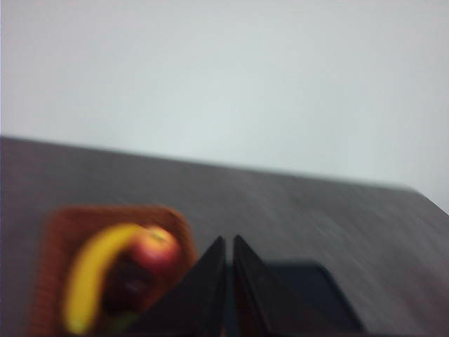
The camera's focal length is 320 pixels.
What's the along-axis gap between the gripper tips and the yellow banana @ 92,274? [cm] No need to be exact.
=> 22cm
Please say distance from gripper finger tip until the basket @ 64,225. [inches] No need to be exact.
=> 16in
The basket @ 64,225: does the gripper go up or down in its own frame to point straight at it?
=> down
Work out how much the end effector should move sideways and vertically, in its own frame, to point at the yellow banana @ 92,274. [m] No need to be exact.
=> left: 0.17m and down: 0.19m
